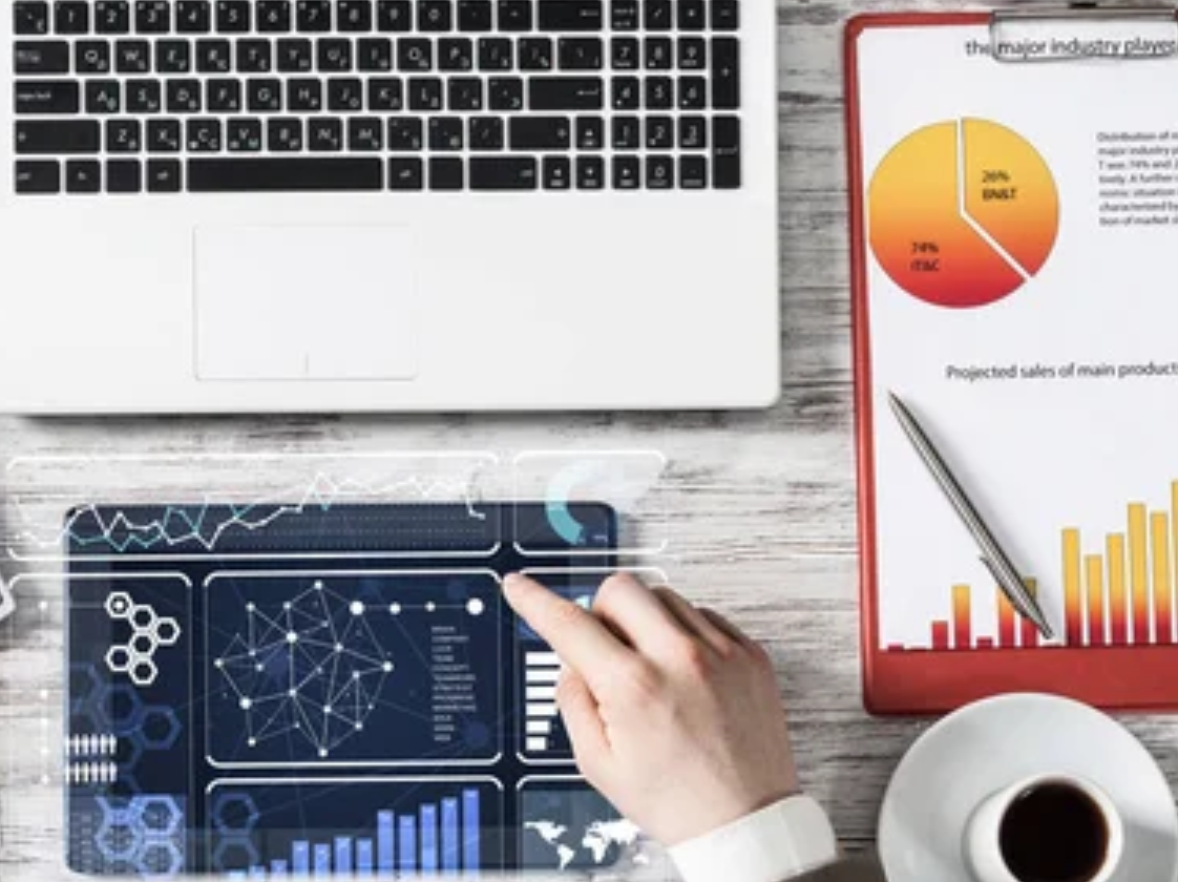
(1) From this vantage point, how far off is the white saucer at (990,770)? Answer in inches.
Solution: ~47.5 inches.
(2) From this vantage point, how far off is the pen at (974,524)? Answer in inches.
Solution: ~48.3 inches.
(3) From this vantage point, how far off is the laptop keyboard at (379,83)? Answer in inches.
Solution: ~48.0 inches.
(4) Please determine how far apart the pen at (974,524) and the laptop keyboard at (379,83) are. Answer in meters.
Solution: ~0.344 meters.
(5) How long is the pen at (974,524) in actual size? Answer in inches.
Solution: ~5.4 inches.
